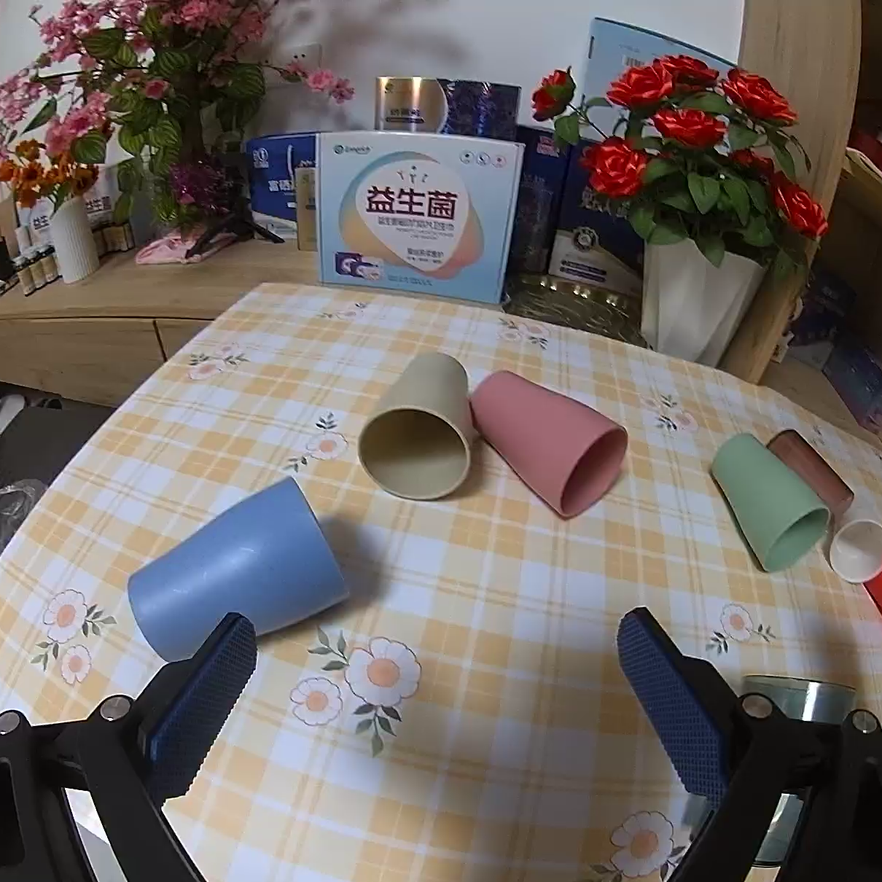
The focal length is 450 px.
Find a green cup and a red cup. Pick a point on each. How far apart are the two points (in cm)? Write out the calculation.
Green cup: pixel (783, 517), depth ~ 24.7 cm
Red cup: pixel (568, 452), depth ~ 26.2 cm
Difference in the image plane ~ 17.3 cm
Depth difference = 26.2 - 24.7 = 1.5 cm
Straight-line distance = sqrt(difference in the image plane**2 + depth difference**2) = sqrt(17.3**2 + 1.5**2) = 17.4 cm
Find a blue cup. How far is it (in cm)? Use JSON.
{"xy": [261, 560], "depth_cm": 19.1}
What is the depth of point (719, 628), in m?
0.25
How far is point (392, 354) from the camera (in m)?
0.43
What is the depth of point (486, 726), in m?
0.21
